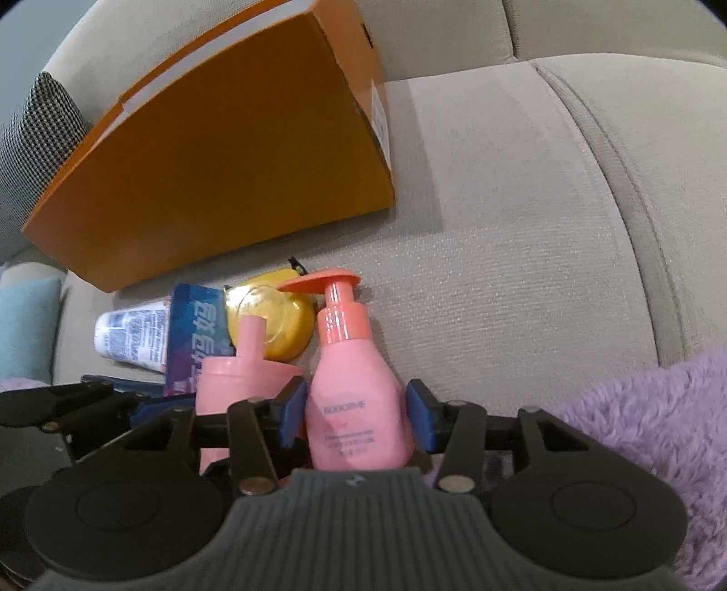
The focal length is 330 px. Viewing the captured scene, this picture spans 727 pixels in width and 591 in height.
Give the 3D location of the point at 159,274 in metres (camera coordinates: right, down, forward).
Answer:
(-0.148, -0.025, 0.227)

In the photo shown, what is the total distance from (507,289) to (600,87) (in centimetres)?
17.3

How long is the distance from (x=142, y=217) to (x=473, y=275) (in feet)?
0.57

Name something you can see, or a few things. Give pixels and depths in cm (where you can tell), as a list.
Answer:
- checked cushion (41,137)
- purple fluffy blanket (645,437)
- pink pump bottle (352,387): 11.1 cm
- beige sofa seat (500,273): 13.7 cm

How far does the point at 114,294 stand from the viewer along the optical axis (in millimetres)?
251

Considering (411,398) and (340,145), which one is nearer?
(411,398)

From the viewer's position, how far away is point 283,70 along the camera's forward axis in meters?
0.10

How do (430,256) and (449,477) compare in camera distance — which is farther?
(430,256)

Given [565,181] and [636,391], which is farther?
[565,181]

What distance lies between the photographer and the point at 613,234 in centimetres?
12.2

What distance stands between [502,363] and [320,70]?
12.8 cm

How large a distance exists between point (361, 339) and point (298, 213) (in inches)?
3.15

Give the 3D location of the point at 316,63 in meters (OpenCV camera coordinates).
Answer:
(-0.014, -0.085, 0.098)

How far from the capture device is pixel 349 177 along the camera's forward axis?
14.8 cm

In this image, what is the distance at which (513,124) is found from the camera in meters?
0.16

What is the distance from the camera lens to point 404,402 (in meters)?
0.12

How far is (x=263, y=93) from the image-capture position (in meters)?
0.11

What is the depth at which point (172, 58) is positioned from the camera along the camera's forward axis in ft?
0.78
